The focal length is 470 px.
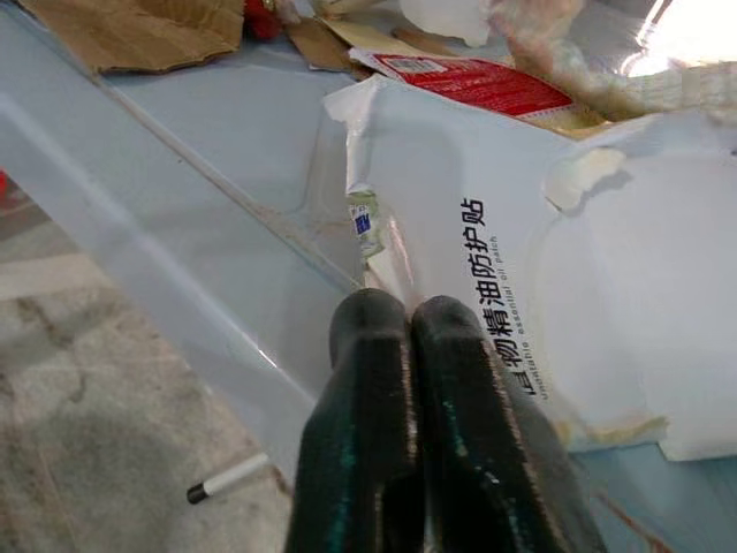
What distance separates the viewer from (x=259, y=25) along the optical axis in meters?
0.23

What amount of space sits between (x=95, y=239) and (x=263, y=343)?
6.8 cm

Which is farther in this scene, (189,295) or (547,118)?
(547,118)

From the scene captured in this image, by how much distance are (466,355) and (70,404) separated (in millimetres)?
955

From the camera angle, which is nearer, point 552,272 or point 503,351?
point 503,351

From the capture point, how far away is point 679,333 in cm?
13.5

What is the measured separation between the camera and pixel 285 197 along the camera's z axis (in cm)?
15.3

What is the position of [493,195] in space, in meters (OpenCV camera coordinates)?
(0.037, -0.025, 0.143)

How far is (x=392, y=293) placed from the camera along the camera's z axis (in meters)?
0.12

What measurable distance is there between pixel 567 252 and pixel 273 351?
9.4 cm

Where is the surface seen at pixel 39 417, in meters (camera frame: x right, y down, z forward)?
(-0.572, 0.242, 0.802)

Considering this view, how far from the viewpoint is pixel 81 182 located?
141 millimetres

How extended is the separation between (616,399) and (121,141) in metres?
0.17

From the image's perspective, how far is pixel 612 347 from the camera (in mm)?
129

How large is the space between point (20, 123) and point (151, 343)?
2.794 feet

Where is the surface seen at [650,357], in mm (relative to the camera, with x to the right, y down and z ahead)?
(78, 23, 130)

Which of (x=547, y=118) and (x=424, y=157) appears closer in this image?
(x=424, y=157)

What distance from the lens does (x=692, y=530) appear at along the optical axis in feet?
0.34

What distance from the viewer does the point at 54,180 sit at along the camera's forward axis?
145mm

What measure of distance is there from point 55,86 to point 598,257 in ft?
0.65

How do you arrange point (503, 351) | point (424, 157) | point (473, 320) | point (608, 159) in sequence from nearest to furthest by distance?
point (473, 320), point (503, 351), point (424, 157), point (608, 159)

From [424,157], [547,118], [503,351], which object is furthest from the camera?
[547,118]

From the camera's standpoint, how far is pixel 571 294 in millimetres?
136
